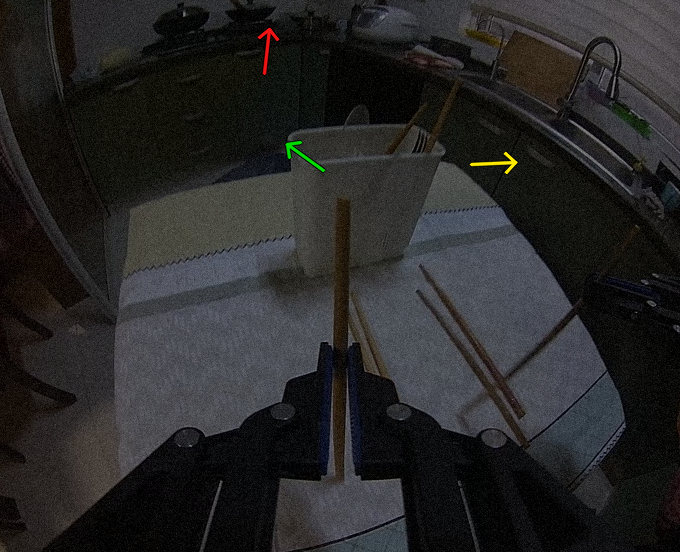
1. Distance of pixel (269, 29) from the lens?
Roughly 52.0 in
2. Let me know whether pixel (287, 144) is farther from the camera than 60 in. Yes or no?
Yes
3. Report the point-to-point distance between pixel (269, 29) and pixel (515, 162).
Roughly 60.8 in
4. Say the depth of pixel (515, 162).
Roughly 30.5 in
